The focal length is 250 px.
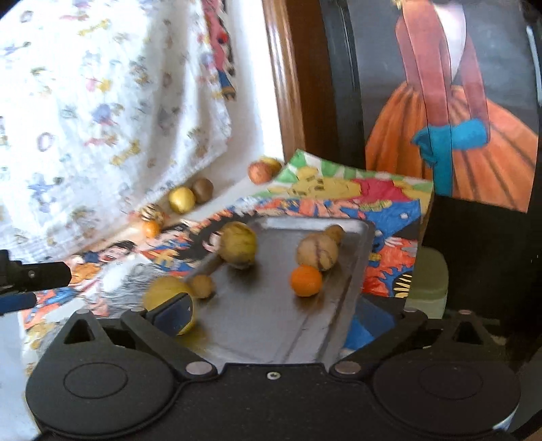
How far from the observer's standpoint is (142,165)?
448 millimetres

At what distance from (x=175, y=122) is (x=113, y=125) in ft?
0.49

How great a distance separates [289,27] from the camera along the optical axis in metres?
0.52

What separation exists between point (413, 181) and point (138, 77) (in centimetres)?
63.8

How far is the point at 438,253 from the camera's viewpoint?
68.1 cm

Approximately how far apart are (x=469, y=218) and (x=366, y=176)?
41.9 centimetres

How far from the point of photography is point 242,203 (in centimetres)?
54.4

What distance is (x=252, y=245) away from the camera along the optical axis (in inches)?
12.34

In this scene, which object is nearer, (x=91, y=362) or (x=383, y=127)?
(x=91, y=362)

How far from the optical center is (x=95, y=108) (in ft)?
1.10

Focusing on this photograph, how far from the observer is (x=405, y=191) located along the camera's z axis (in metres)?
0.48

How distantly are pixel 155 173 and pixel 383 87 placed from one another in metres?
0.69

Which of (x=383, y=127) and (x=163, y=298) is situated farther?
(x=383, y=127)

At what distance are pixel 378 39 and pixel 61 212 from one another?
3.016 ft

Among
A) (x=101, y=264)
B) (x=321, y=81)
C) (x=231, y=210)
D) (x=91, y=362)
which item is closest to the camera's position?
(x=91, y=362)

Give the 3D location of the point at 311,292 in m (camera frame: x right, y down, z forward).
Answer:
(0.039, 0.059, 0.251)

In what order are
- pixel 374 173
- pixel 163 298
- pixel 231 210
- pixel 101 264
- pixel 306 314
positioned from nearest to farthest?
pixel 163 298
pixel 306 314
pixel 101 264
pixel 231 210
pixel 374 173

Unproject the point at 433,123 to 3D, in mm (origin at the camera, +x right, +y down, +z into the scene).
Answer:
(476, -327, 593)

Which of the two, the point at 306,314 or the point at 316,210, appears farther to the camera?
the point at 316,210

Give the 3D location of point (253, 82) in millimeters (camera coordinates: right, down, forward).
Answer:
(-58, -445, 649)

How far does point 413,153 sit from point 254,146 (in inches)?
19.39

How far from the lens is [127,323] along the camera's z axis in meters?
0.07

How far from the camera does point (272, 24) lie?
522 mm
